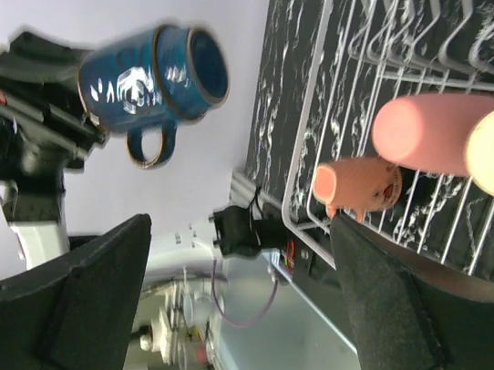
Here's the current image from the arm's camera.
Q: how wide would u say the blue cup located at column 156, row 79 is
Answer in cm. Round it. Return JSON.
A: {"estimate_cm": 9}
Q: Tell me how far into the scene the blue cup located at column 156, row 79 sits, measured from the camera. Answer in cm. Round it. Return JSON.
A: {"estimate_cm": 20}
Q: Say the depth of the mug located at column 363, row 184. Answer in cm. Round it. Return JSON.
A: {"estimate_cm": 40}
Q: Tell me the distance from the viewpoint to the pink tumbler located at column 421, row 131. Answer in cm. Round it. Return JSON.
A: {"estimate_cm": 28}
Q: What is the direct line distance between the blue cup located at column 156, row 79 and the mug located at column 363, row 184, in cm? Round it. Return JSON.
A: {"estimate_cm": 28}
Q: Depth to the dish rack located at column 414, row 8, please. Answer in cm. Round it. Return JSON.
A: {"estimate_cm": 44}
